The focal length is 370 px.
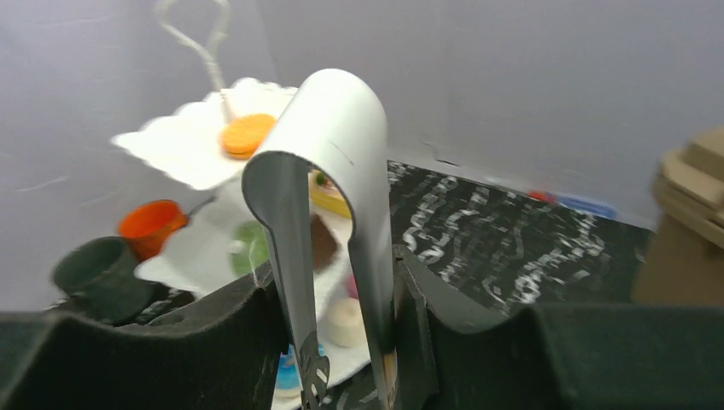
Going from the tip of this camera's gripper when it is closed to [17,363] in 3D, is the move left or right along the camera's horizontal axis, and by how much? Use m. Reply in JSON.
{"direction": "left", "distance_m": 0.021}

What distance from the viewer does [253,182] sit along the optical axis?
63 millimetres

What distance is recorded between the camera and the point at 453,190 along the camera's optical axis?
626 millimetres

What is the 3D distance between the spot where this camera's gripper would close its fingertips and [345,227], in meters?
0.226

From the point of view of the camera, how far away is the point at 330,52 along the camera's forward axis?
27.82 inches

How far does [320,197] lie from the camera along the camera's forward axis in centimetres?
39.3

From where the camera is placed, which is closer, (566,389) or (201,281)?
(566,389)

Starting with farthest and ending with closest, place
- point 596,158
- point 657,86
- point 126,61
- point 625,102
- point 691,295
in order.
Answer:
point 126,61 → point 596,158 → point 625,102 → point 657,86 → point 691,295

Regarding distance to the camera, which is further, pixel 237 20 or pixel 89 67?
pixel 237 20

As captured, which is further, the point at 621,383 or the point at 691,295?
the point at 691,295

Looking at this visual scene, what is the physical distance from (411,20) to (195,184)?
1.585 feet

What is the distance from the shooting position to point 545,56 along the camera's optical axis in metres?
0.497

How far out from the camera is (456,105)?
2.022 ft

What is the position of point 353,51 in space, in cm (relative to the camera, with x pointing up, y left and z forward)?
(28.7, 1.6, 67.5)

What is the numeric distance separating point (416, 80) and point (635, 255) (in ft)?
1.363

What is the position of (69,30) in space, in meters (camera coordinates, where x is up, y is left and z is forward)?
(0.251, 0.412, 0.515)

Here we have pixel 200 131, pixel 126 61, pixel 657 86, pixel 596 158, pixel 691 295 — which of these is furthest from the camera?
pixel 126 61

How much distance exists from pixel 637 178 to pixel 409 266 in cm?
53.1

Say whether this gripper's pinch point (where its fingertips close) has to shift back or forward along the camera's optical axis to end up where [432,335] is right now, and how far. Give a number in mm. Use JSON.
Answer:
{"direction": "back", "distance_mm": 88}

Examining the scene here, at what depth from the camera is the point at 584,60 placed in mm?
471

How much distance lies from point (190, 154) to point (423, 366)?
10.30 inches

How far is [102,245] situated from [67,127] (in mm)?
192

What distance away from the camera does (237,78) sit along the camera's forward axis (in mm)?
745

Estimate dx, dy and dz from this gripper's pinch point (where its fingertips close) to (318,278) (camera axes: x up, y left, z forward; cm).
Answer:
(-4.6, 3.2, 18.5)

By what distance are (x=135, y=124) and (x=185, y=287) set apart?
418 mm

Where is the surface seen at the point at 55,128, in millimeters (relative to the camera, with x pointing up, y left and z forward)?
(117, 447, 533)

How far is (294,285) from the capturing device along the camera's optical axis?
95 millimetres
